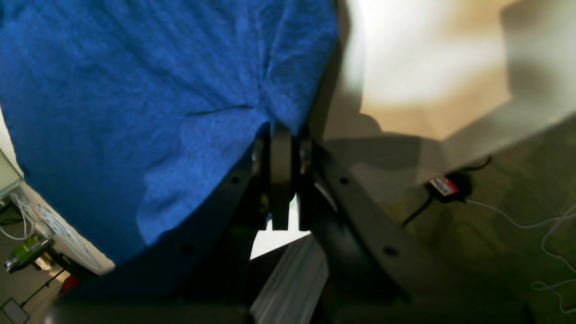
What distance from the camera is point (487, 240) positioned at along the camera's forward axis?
0.926 metres

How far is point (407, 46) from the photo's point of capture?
87mm

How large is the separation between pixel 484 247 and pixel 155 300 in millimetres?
1231

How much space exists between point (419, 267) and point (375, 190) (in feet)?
0.245

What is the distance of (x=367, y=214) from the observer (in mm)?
67

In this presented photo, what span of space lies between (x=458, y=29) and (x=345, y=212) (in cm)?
6.9

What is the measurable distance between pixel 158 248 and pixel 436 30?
10.4 cm

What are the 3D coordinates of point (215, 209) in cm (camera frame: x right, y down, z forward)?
(-2.1, 1.3, 7.0)

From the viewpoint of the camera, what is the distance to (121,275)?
0.164ft

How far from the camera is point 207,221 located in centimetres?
6.5

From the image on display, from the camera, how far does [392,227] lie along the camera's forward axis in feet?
0.207

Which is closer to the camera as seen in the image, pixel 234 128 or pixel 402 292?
pixel 402 292

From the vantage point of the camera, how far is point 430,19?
80 mm

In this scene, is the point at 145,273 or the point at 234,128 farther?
the point at 234,128

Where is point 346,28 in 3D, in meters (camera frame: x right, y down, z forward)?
(0.022, -0.051, 0.093)

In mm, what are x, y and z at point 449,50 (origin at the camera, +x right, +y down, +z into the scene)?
(54, -38, 82)

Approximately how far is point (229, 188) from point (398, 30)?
3.12 inches

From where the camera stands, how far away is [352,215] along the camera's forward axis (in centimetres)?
6.7

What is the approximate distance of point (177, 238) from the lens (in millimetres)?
59

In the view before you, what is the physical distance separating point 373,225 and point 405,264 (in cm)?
1.2
